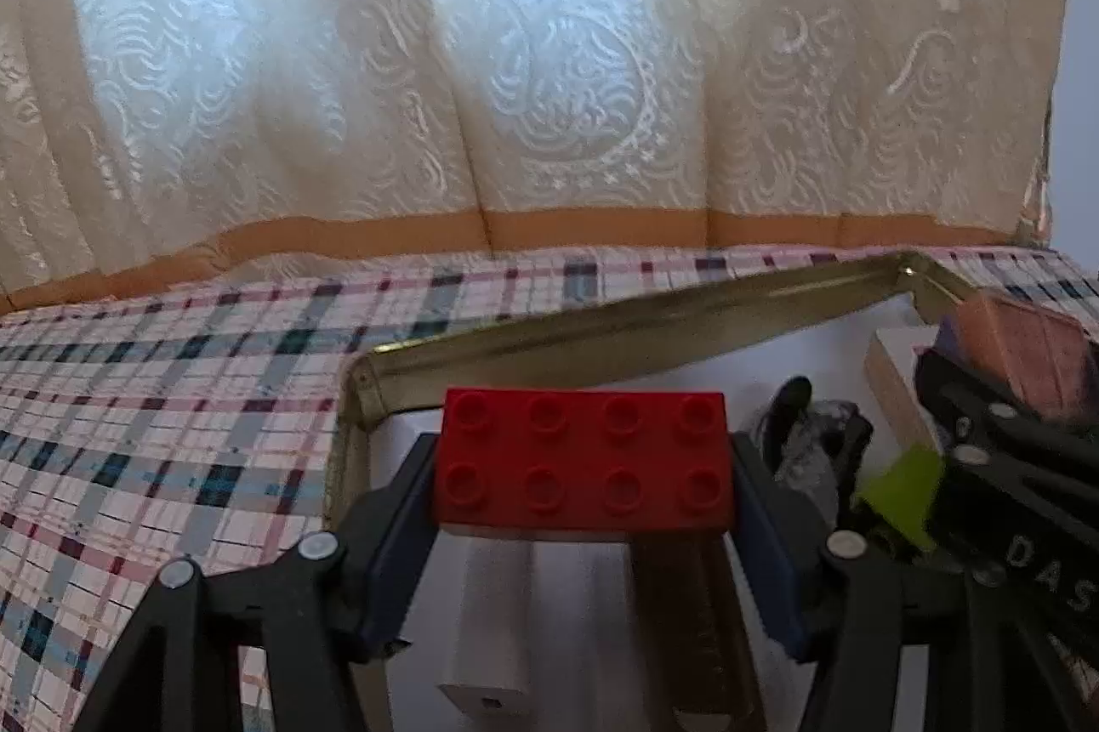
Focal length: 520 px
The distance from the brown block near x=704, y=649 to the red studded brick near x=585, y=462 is 2.1 in.
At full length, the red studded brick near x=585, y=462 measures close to 2.4 in.
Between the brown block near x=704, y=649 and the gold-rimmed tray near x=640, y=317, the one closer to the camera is the brown block.
